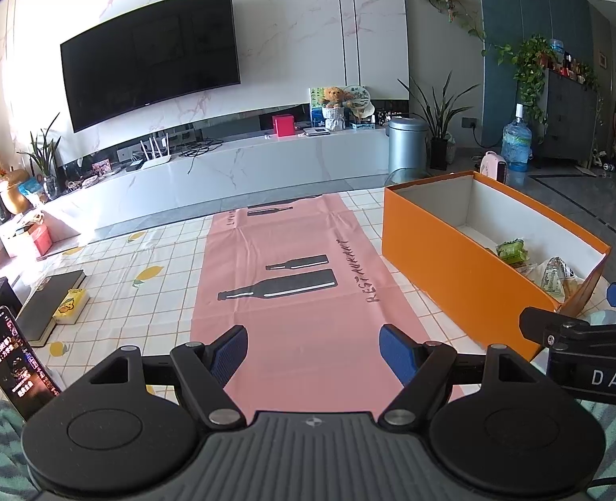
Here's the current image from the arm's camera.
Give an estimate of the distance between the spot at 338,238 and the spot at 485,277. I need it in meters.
Approximately 0.294 m.
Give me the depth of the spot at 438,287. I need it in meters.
The depth is 0.359 m.
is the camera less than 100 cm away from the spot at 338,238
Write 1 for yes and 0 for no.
1
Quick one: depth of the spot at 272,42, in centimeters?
Its depth is about 156.4 cm.
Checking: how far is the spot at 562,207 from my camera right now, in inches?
Maybe 57.3 in.
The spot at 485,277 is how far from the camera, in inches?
That's 10.8 in.
